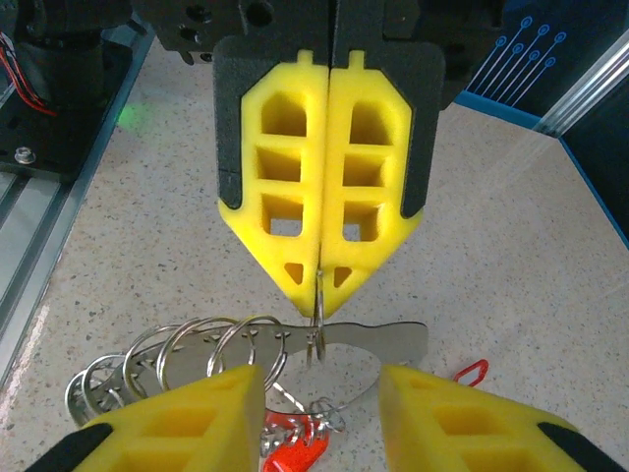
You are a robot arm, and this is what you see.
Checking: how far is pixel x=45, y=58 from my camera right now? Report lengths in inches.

11.4 in

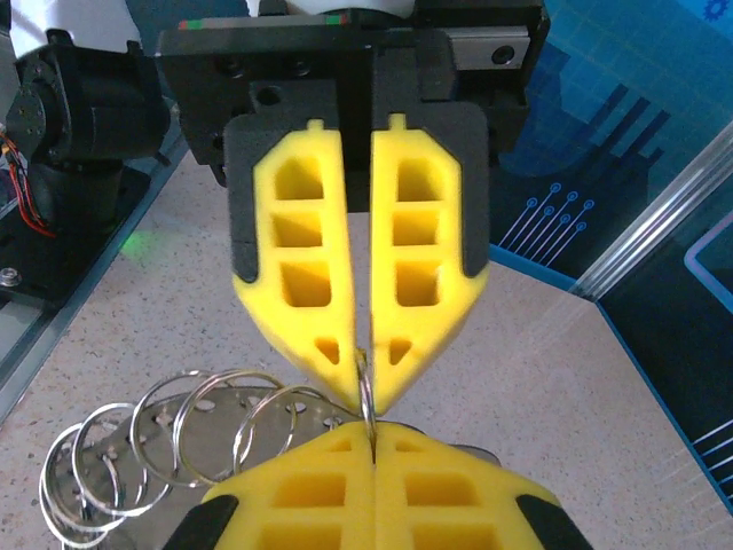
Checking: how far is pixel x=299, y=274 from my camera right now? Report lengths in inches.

3.9 in

